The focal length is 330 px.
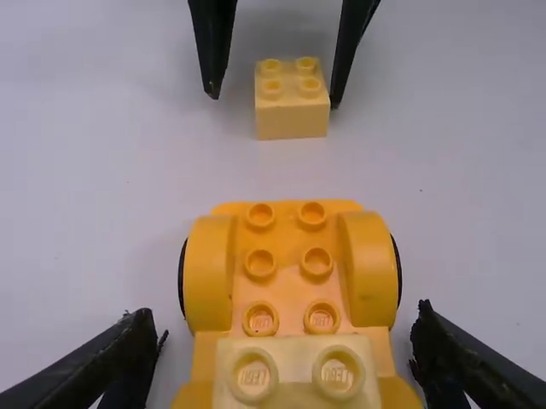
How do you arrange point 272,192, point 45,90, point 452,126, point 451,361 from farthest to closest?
point 45,90 → point 452,126 → point 272,192 → point 451,361

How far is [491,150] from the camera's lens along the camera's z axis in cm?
15.1

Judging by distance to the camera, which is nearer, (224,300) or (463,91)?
(224,300)

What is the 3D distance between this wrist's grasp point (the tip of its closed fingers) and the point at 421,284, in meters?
0.054

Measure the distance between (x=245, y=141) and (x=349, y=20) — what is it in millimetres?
67

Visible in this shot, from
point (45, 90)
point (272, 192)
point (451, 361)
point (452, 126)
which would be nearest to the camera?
point (451, 361)

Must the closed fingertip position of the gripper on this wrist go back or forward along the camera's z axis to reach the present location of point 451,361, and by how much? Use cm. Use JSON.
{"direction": "back", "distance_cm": 2.1}

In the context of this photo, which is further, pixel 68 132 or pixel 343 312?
pixel 68 132

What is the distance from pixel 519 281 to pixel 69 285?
15.9cm

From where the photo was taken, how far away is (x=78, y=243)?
0.417 feet

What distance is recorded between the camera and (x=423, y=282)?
4.57 inches

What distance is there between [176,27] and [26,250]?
0.165m

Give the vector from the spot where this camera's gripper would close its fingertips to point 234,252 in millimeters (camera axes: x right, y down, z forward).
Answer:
(-14, -21, 2)

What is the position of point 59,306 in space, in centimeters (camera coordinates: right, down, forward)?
(-7.6, 3.4, 11.3)

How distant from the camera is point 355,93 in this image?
17.5cm

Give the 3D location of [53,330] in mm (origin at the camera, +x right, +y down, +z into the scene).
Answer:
(-75, 40, 109)

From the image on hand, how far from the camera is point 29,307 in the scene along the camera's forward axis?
0.113 metres

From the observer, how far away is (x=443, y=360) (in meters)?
0.077

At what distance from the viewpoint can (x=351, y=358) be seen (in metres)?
0.066

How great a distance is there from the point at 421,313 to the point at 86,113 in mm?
177

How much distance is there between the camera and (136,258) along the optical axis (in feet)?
0.403

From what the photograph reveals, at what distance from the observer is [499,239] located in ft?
0.410

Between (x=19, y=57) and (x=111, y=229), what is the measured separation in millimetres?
153

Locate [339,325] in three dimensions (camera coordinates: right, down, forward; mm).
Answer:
(15, 31, 87)

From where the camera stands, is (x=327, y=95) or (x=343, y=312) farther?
(x=327, y=95)

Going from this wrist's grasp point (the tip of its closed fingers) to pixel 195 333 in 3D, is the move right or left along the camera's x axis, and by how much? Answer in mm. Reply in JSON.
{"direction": "left", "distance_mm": 23}

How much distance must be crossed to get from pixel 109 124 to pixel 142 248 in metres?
0.076
